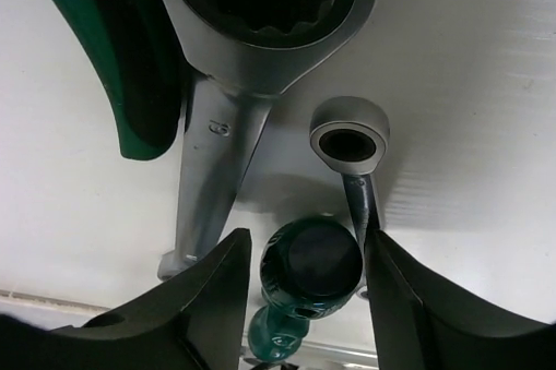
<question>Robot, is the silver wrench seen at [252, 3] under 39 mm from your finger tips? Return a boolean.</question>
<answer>False</answer>
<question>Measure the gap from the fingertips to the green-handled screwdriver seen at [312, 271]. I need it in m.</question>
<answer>0.022 m.</answer>
